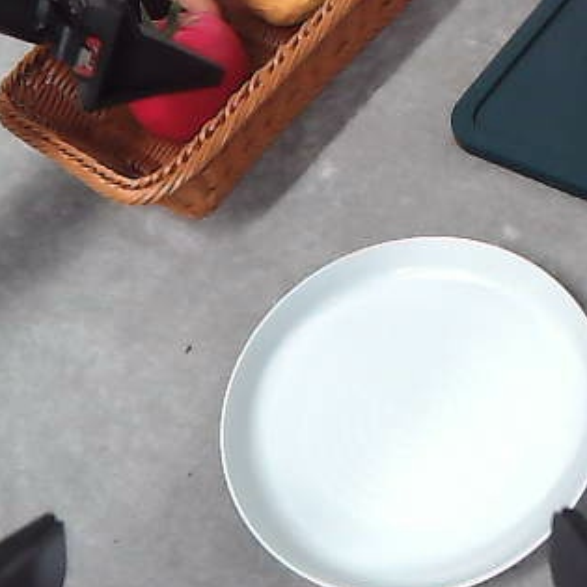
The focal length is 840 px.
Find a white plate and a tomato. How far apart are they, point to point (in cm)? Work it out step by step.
White plate: at (414, 409), depth ≈ 40.5 cm
Tomato: at (174, 116), depth ≈ 52.1 cm
Offset in the image plane ≈ 21.8 cm
Depth offset = 52.1 - 40.5 = 11.6 cm
Total distance = √(offset in the image plane² + depth offset²) = √(21.8² + 11.6²) = 24.7 cm
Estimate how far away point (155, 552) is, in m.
0.420
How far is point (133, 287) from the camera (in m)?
0.516
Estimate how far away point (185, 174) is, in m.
0.459
